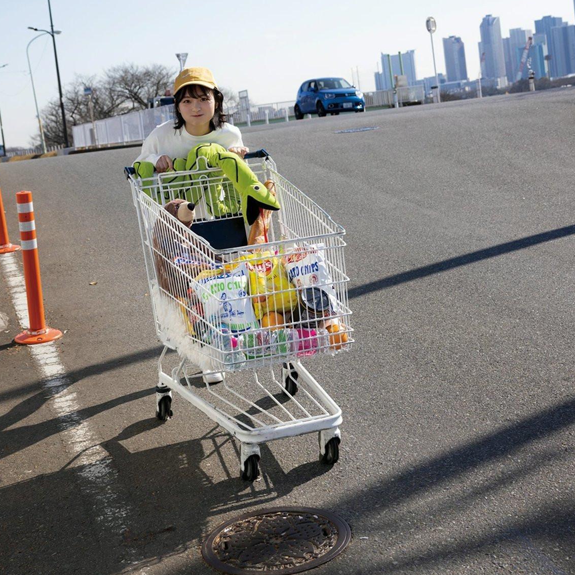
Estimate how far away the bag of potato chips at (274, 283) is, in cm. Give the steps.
Endpoints: (262, 246), (277, 312)
Actual size ≈ 33.1 cm
Apparent size = √((277 − 262)² + (312 − 246)²) = 68 px
Focal length ≈ 830 px
Distance = focal length × actual size ÷ apparent size = 830 × 33.1 ÷ 68 = 404.0 cm
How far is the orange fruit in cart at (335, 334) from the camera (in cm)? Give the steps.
Endpoints: (332, 318), (340, 349)
Actual size ≈ 15.6 cm
Apparent size = √((340 − 332)² + (349 − 318)²) = 32 px
Distance = focal length × actual size ÷ apparent size = 830 × 15.6 ÷ 32 = 404.6 cm
